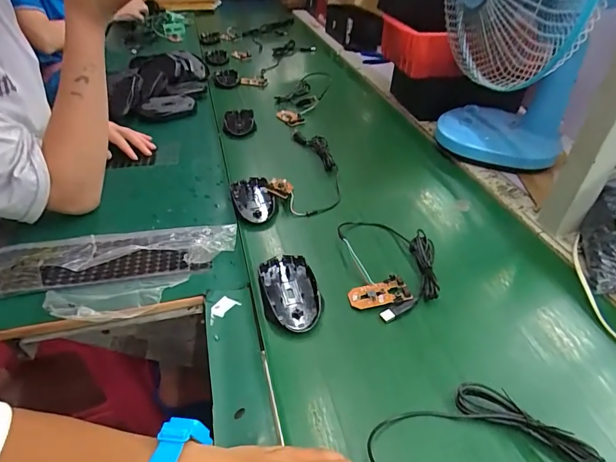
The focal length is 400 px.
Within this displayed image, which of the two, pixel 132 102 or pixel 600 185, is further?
pixel 132 102

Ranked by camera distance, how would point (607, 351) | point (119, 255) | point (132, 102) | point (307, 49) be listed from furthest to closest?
point (307, 49), point (132, 102), point (119, 255), point (607, 351)

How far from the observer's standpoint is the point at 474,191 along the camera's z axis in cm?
66.3

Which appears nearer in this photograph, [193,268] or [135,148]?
[193,268]

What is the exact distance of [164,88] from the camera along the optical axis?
91.6 centimetres

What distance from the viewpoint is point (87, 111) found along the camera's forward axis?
1.479 ft

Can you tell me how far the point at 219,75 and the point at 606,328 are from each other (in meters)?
0.987

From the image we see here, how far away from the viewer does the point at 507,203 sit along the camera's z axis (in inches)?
24.44

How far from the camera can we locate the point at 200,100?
0.914m

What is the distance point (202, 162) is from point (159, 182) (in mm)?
81

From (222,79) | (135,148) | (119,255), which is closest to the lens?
(119,255)

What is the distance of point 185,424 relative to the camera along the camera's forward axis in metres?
0.297

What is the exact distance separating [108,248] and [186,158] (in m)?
0.242

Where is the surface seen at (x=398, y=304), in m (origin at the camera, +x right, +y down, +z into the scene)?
(0.101, 0.082, 0.448)

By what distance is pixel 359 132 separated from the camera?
102.1 centimetres

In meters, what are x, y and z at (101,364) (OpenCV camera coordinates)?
(-0.408, 0.263, 0.791)

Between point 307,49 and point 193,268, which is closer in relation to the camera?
point 193,268

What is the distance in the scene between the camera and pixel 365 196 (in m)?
0.707

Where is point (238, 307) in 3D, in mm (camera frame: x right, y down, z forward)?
(-78, 86, 448)

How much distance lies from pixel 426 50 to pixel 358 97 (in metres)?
0.304

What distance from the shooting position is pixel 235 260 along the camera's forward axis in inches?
19.55

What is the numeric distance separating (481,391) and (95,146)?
1.638ft

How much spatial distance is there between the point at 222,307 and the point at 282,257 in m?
0.107
